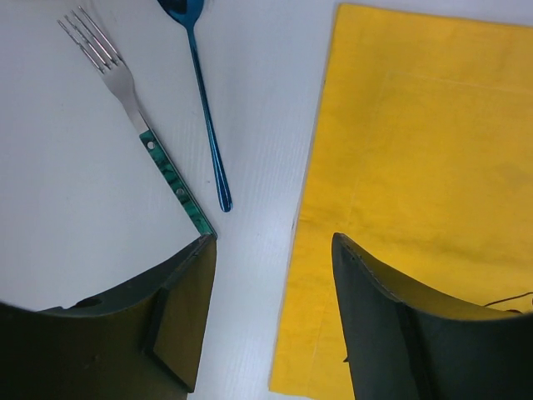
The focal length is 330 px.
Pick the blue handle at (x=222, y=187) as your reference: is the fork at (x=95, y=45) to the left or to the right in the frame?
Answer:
Left.
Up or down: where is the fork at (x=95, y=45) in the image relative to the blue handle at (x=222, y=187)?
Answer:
Up.
